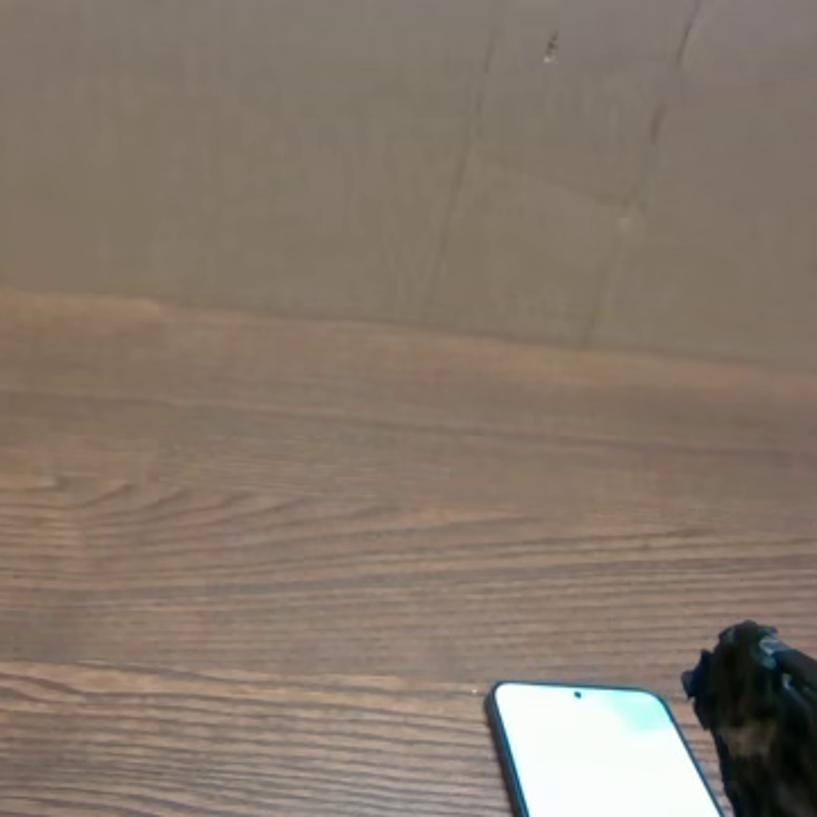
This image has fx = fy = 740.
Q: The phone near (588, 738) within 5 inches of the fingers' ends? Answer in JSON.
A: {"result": false}
